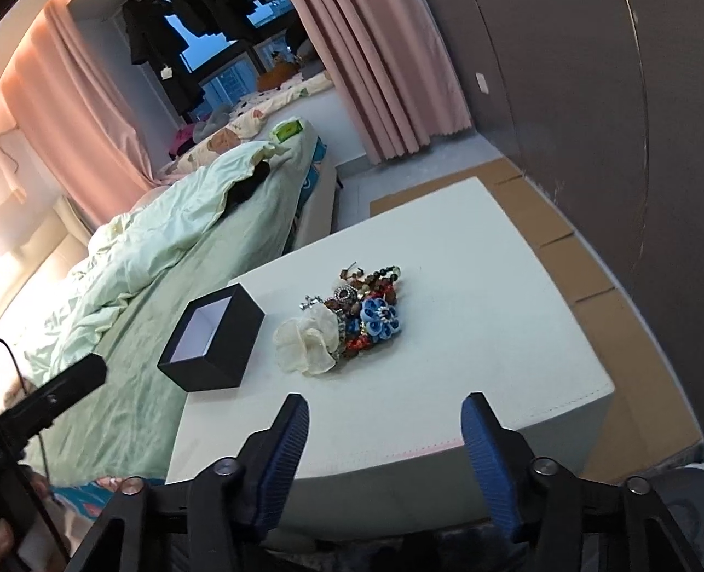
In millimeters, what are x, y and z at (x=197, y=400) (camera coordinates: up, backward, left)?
(-137, -370, 195)

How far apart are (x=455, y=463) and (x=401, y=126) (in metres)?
1.696

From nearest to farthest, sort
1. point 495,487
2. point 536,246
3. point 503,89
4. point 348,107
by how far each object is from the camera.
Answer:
1. point 495,487
2. point 536,246
3. point 503,89
4. point 348,107

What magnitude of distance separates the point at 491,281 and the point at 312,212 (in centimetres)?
93.7

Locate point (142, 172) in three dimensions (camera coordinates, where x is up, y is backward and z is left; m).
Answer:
(0.729, -1.733, 1.316)

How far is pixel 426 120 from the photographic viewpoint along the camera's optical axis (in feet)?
5.317

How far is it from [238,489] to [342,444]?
7.50 inches

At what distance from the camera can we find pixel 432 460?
8.25 inches

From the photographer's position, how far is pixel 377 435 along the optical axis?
23.5 cm

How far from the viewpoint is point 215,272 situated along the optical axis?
2.111 feet

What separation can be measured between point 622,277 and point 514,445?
83.1 centimetres

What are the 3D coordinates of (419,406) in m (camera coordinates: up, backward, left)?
(-0.090, -0.237, -0.050)

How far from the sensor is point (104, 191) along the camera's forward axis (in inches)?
72.72

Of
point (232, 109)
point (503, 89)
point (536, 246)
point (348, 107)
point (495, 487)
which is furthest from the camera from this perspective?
point (232, 109)

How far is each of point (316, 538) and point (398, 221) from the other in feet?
1.820

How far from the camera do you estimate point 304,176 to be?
1.216 m

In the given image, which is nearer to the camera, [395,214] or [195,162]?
[395,214]

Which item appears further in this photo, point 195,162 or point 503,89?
point 195,162

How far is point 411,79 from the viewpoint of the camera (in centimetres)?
146.6

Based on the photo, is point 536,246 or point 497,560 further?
point 536,246

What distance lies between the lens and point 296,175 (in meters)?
1.146

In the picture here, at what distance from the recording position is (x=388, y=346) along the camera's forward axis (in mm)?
298

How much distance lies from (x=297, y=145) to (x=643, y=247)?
1.232 meters
